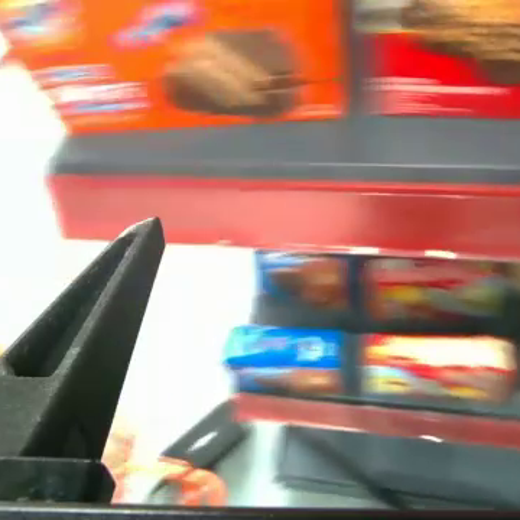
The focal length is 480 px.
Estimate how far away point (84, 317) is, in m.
0.091
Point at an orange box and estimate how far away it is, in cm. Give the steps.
Position in the image: (140, 64)
Edges: (26, 66), (344, 66)
Size in pixels = 344 - 26 = 318 px
Physical size ~ 17.0 cm
Distance from the camera = focal length * physical size / size in pixels = 480 * 17.0 / 318 = 25.7 cm
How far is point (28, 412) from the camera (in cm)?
7.0
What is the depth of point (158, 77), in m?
0.249
